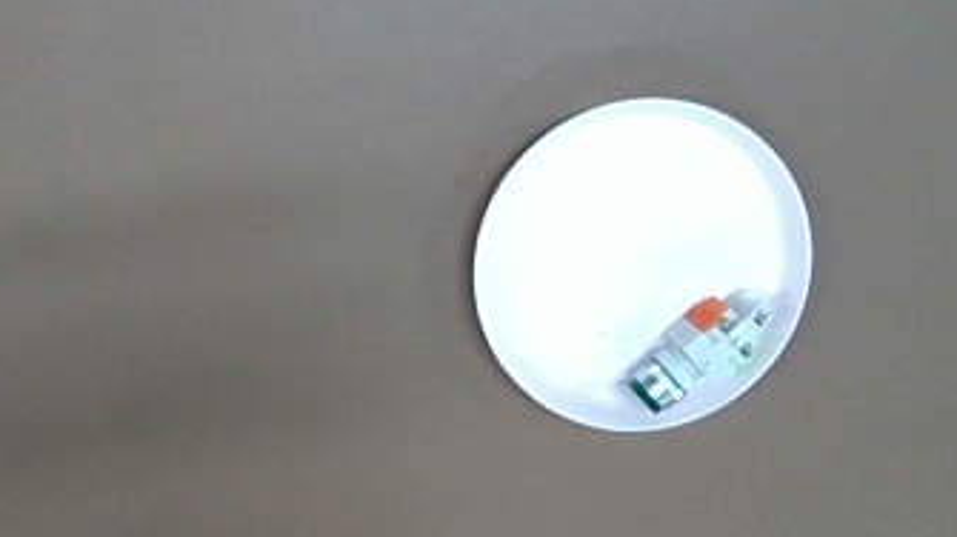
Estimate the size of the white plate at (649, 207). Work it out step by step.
Real size ≈ 18.4 cm
Opposite edges: (475, 264), (809, 264)
Size in pixels = 809 - 475 = 334 px
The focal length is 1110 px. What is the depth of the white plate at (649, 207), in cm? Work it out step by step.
Distance = focal length · real size / size in pixels = 1110 · 18.4 / 334 = 61.1 cm
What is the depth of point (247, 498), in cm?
64.7
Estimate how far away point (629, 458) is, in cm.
64.3
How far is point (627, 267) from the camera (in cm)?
61.3
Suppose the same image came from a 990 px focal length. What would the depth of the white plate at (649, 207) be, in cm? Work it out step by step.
Distance = focal length · real size / size in pixels = 990 · 18.4 / 334 = 54.5 cm
